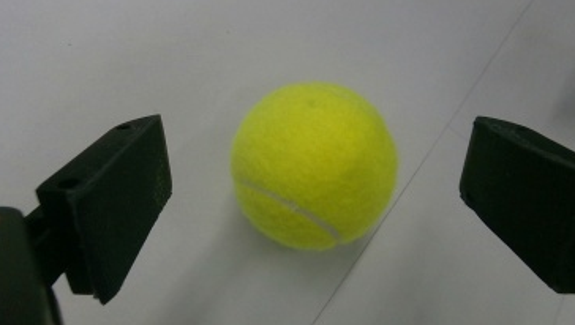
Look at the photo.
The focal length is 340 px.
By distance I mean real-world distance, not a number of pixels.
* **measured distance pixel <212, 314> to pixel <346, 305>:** 58 millimeters
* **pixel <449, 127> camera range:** 199 millimeters
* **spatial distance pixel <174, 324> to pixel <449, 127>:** 176 millimeters
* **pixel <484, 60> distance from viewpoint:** 225 millimeters
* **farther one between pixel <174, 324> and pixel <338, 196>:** pixel <174, 324>
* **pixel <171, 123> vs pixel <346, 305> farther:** pixel <171, 123>
